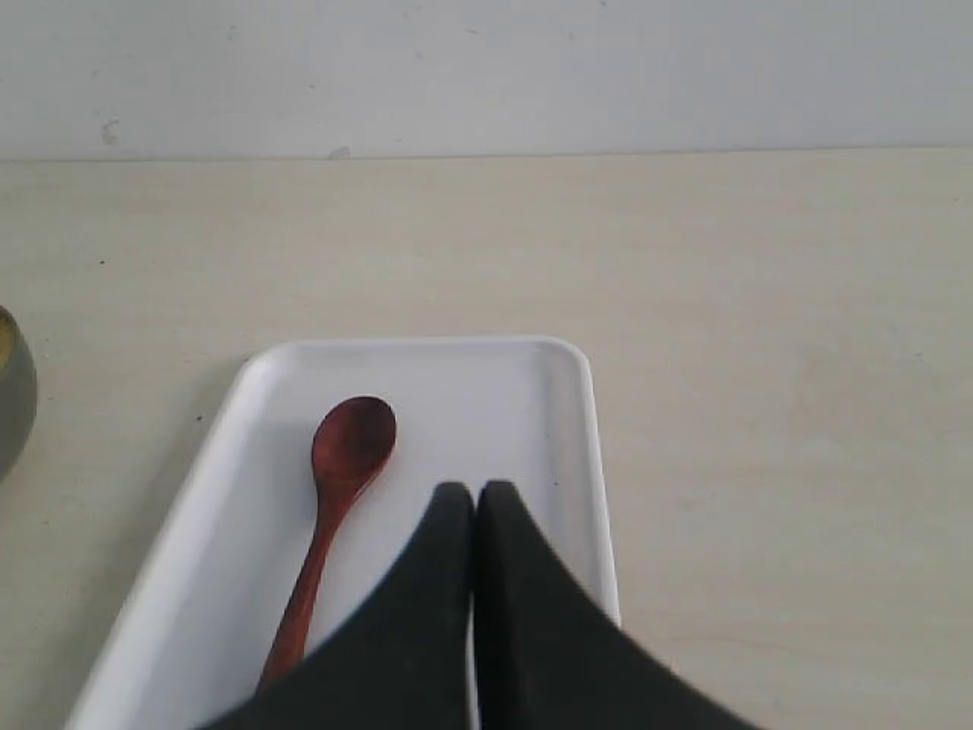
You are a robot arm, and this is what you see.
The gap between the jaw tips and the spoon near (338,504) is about 23.3 centimetres.
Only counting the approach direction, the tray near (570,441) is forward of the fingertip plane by 22.8 centimetres.
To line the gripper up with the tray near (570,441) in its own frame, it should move 4.7 centimetres to the right and 10.9 centimetres down.
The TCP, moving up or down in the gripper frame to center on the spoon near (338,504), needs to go 11.9 centimetres down.
